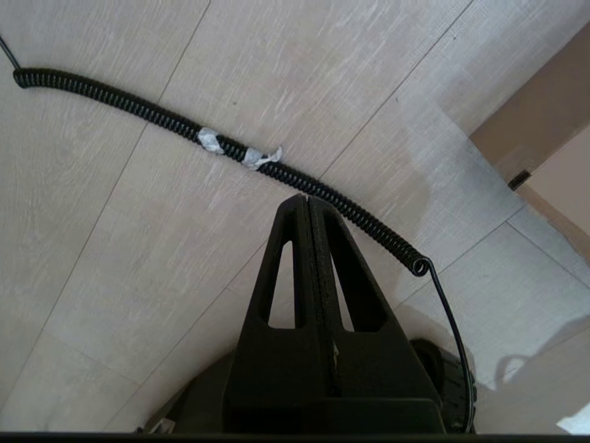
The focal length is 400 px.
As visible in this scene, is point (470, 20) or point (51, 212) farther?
point (51, 212)

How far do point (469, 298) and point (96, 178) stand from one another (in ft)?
1.668

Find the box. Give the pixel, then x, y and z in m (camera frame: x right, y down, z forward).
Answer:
[586,154], at (0.281, -0.065, 0.400)

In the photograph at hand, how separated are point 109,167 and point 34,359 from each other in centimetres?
48.5

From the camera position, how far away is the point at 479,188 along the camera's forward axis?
44.5 centimetres

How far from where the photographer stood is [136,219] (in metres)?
0.534

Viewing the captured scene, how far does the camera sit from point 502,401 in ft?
1.999

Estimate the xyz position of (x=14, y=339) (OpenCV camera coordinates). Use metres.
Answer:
(-0.527, 0.221, 0.708)

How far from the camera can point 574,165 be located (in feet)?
1.328

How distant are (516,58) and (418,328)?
0.353 metres

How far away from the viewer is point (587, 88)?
0.313 m

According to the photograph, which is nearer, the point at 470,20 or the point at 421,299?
the point at 470,20

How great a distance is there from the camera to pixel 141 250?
1.835ft

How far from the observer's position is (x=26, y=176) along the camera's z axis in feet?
1.716

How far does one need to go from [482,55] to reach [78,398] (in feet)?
2.918

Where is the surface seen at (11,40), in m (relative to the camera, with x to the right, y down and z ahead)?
(-0.320, -0.204, 0.429)

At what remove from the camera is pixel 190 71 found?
419 mm
